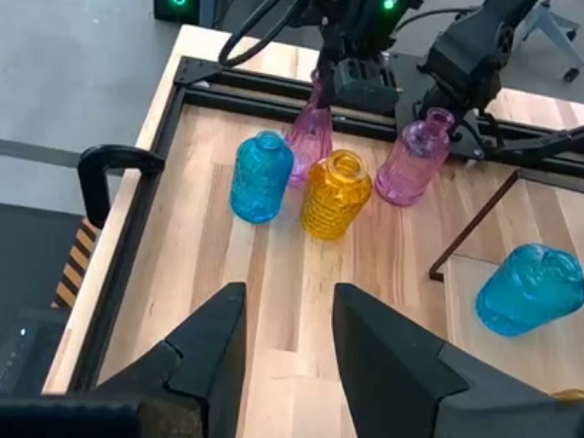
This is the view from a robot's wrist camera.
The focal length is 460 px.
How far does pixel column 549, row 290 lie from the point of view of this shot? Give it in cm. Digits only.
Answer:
41.7
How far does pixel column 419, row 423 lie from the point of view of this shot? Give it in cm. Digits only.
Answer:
6.6
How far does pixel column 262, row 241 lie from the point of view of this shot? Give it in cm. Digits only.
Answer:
53.9
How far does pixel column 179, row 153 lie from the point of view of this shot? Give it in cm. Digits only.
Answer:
59.2
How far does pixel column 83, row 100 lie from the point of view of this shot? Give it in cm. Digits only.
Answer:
179.9
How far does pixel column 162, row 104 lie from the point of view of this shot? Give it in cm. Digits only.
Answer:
63.3
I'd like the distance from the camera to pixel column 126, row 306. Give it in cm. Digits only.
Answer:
45.8
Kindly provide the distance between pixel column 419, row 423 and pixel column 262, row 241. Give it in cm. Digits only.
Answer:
47.6
